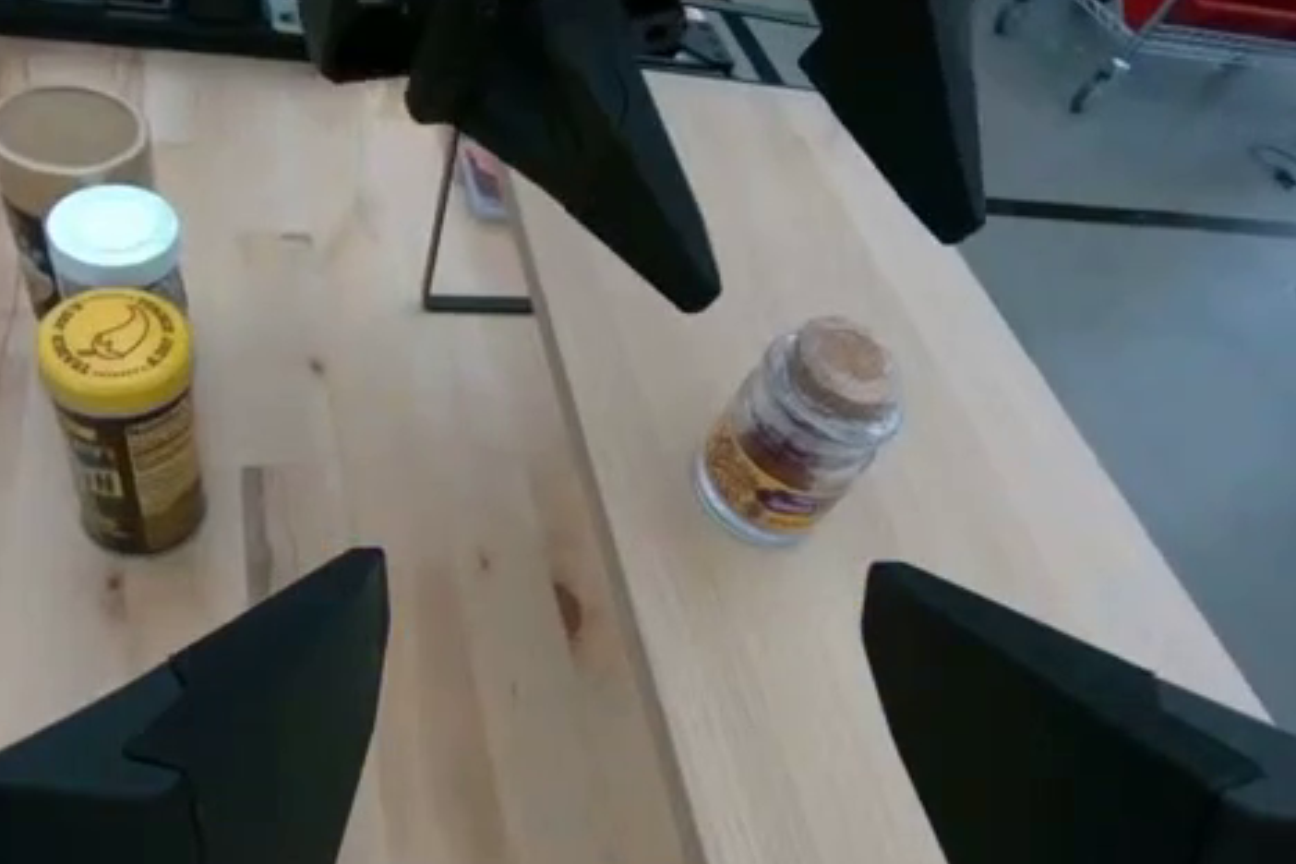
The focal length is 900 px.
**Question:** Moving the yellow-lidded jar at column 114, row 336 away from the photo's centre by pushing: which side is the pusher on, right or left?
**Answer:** right

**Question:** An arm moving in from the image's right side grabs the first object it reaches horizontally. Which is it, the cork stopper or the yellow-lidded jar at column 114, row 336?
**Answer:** the cork stopper

